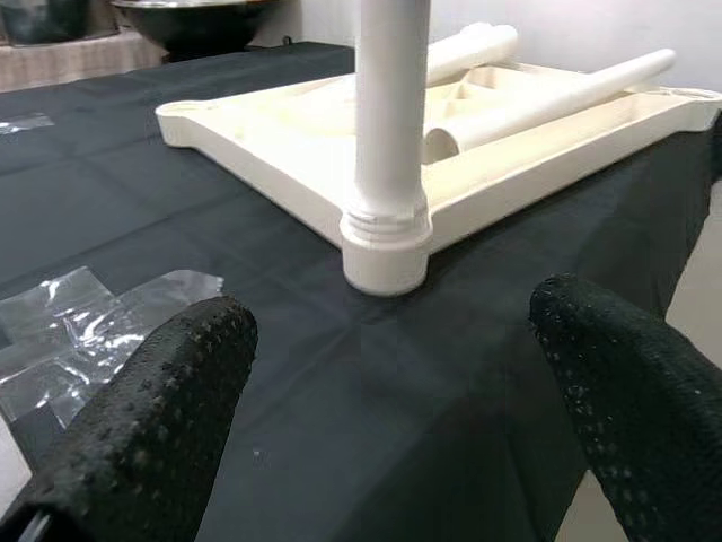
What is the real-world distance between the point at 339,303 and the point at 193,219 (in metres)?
0.151

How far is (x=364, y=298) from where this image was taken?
0.872ft

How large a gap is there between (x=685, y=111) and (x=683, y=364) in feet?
1.619

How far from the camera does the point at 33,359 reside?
227 mm

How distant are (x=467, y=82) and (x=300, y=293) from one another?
40.8 cm

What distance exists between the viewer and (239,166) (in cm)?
38.7

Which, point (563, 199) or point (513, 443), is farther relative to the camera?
point (563, 199)

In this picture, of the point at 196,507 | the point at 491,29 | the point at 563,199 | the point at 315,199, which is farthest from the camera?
the point at 491,29

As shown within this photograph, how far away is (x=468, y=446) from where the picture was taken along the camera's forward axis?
19.1 centimetres

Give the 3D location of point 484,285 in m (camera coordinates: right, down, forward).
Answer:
(0.071, 0.009, 0.275)

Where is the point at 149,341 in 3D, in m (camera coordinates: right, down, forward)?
(-0.035, 0.011, 0.075)

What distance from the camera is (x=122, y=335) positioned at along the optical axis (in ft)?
0.787

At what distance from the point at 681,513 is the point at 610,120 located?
45.2 cm

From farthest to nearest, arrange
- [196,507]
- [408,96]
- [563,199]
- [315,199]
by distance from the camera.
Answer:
[563,199], [315,199], [408,96], [196,507]

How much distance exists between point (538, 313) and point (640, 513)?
0.132 ft

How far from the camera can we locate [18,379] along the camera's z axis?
0.712 feet

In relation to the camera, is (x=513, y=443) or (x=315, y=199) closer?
(x=513, y=443)

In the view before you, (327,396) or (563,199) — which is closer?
(327,396)

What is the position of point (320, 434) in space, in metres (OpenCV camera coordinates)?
(-0.018, 0.067, 0.190)

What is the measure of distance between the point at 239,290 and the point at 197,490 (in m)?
0.209

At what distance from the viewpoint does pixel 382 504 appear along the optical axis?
169mm

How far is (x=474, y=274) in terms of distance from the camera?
0.929 ft

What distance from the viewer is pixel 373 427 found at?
0.632ft
